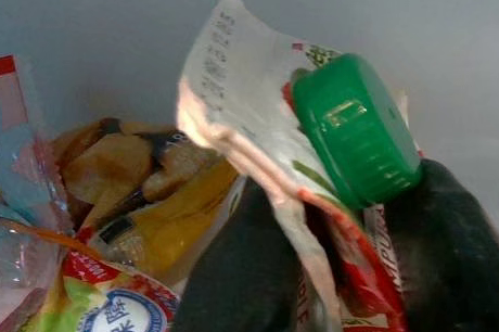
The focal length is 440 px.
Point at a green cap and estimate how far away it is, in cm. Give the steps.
Position in the image: (352, 122)
Endpoints: (322, 66), (392, 196)
Size in pixels = sqrt((392 - 322)^2 + (196 - 66)^2) = 148 px
Actual size: about 2.6 cm
Distance from the camera = focal length * actual size / size in pixels = 440 * 2.6 / 148 = 7.7 cm
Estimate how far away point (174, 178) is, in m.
0.14
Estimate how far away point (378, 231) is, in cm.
7.6
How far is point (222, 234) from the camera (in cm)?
6.6
